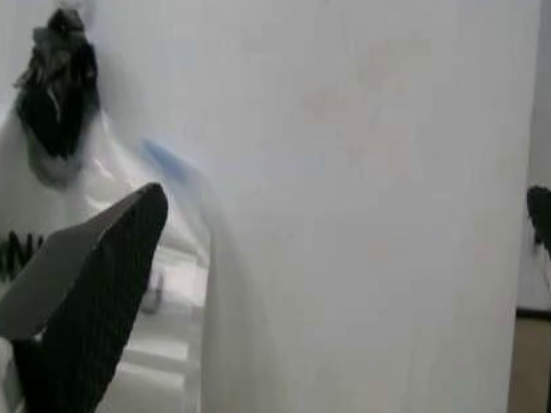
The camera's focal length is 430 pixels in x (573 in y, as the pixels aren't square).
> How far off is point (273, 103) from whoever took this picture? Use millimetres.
Around 462 mm.
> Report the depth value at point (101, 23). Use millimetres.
It's about 453 mm away.
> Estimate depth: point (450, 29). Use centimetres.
Looks like 46.7 cm.
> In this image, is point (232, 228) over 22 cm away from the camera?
yes
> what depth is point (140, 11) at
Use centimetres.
The camera is 45.4 cm from point (140, 11).
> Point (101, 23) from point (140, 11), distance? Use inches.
approx 1.6 in
